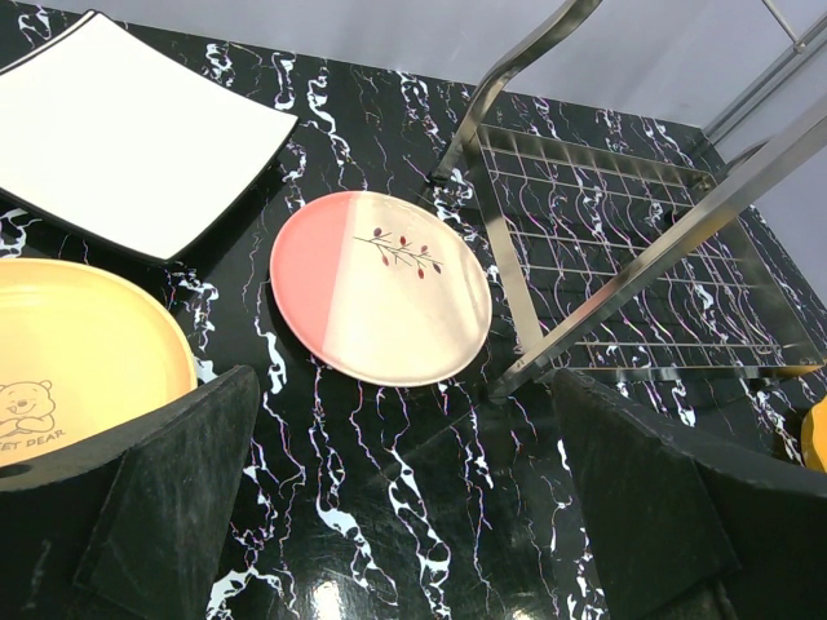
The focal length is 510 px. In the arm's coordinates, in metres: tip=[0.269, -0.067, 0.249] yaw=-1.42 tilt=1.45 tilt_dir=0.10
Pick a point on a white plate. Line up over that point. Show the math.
White plate: at (127, 147)
Going straight down, the gripper lands at: (286, 526)
Error right in the picture ~ -0.176 m
Error up in the picture ~ 0.279 m
Picture right, in the arm's axes = (cos(yaw), sin(yaw)) = (cos(-1.42), sin(-1.42)) = (0.150, -0.989)
Picture up, in the arm's axes = (-sin(yaw), cos(yaw)) = (0.989, 0.150)
Move = error right * picture right + error up * picture up = -0.176 * (0.150, -0.989) + 0.279 * (0.989, 0.150) = (0.250, 0.216) m
Target = tip + move = (0.269, -0.067) + (0.250, 0.216) = (0.519, 0.149) m
Length of the move = sqrt(0.250**2 + 0.216**2) = 0.330 m
Lined up already (within 0.02 m)? 0.330 >= 0.02, so no
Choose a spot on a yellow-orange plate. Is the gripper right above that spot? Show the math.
Yellow-orange plate: at (96, 355)
Going straight down, the gripper lands at: (286, 526)
Error right in the picture ~ -0.144 m
Error up in the picture ~ 0.097 m
Picture right, in the arm's axes = (cos(yaw), sin(yaw)) = (cos(-1.42), sin(-1.42)) = (0.150, -0.989)
Picture up, in the arm's axes = (-sin(yaw), cos(yaw)) = (0.989, 0.150)
Move = error right * picture right + error up * picture up = -0.144 * (0.150, -0.989) + 0.097 * (0.989, 0.150) = (0.074, 0.157) m
Target = tip + move = (0.269, -0.067) + (0.074, 0.157) = (0.343, 0.090) m
Length of the move = sqrt(0.074**2 + 0.157**2) = 0.174 m
Lined up (within 0.02 m)? 0.174 >= 0.02, so no
